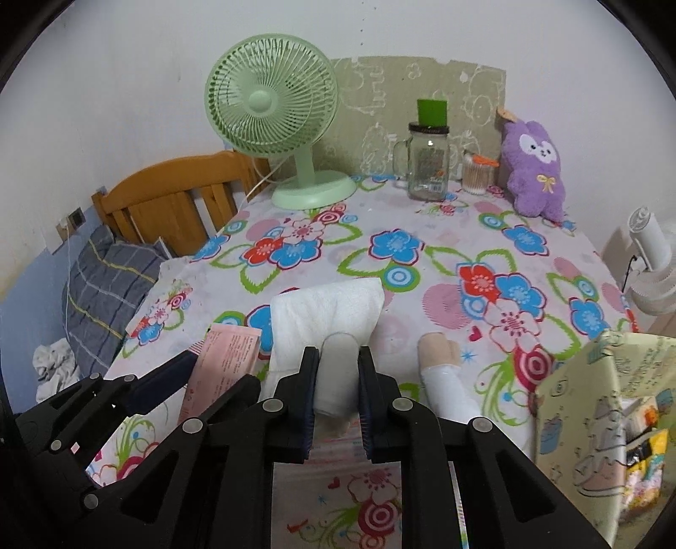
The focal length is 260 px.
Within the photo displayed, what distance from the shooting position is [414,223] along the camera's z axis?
382mm

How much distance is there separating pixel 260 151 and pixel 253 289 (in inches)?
9.29

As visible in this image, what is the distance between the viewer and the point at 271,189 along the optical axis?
56.2cm

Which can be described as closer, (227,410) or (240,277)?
(227,410)

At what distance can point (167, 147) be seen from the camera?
583 millimetres

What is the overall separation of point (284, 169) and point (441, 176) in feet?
1.265

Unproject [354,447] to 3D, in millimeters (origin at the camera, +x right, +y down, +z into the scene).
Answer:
(13, 106, 152)

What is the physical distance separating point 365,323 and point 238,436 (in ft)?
0.293

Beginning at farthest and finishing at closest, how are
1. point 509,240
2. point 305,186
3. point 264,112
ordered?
point 305,186
point 509,240
point 264,112

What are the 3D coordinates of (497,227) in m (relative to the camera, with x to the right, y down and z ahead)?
(0.261, -0.101, 0.355)

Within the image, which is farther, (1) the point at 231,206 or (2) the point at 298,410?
(1) the point at 231,206

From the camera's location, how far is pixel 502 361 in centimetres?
19.7

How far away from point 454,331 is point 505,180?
0.437 m

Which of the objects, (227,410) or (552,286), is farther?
(552,286)

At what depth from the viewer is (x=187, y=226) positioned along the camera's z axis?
76.4 centimetres

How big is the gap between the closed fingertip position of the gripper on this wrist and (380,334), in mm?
119

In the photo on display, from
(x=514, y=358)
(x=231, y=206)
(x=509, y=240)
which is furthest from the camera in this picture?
(x=231, y=206)

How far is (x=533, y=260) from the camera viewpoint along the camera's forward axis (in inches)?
11.36

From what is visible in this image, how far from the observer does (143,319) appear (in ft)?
0.956

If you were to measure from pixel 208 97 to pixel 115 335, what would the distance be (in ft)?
2.309

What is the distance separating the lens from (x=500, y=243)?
1.063 ft

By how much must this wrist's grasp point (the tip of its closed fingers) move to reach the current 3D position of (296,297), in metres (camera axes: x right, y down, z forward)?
(-0.024, -0.032, 0.023)

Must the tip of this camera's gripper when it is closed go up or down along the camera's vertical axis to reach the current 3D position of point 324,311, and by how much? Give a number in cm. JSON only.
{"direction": "up", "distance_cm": 2.5}

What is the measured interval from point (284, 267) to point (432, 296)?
18.8 cm

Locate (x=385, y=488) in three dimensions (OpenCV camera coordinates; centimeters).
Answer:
(3.4, 13.9, 14.0)

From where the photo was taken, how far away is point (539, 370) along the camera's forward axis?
180 mm

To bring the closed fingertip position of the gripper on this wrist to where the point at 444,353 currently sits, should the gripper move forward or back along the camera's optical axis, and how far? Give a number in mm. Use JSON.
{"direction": "forward", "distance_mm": 67}
